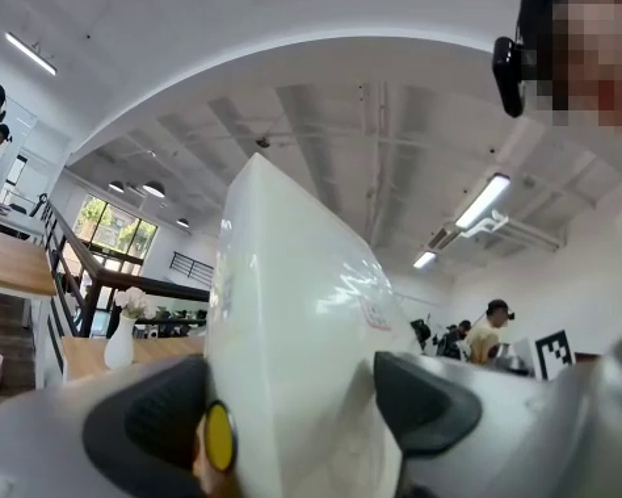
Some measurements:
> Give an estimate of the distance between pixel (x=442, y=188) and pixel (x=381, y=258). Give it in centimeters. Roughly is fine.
352 cm.
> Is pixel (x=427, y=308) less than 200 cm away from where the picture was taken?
No.
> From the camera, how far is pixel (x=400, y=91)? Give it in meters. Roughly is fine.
1.79 m.
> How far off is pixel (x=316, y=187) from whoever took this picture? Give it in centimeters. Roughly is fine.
419 cm.
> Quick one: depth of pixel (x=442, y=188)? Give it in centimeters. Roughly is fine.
290 cm.
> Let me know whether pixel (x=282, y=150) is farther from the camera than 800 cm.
No.
